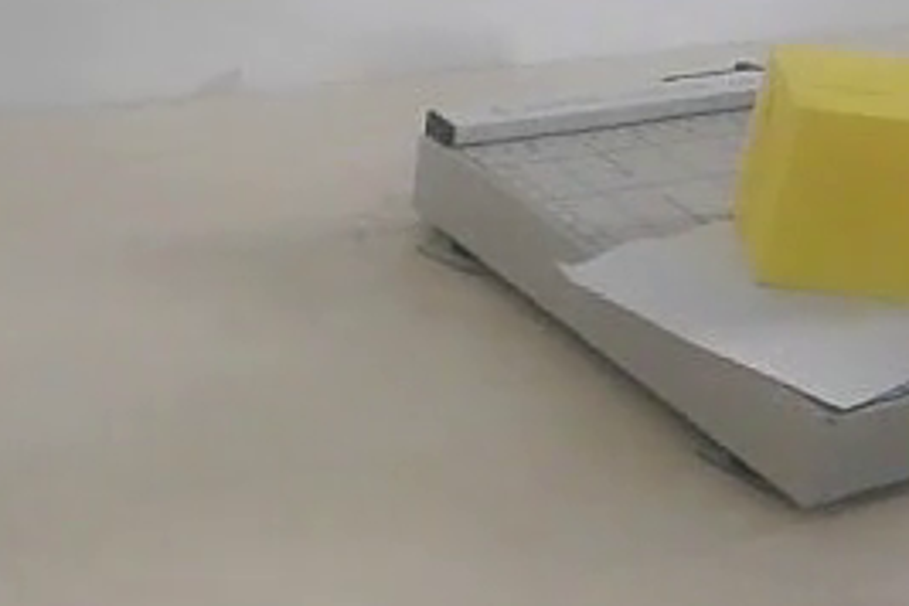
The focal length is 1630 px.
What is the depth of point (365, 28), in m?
0.748
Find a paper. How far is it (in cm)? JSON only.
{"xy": [846, 348], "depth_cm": 50.2}
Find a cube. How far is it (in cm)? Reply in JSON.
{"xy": [869, 151], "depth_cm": 51.0}
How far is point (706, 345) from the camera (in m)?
0.496
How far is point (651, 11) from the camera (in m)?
0.822
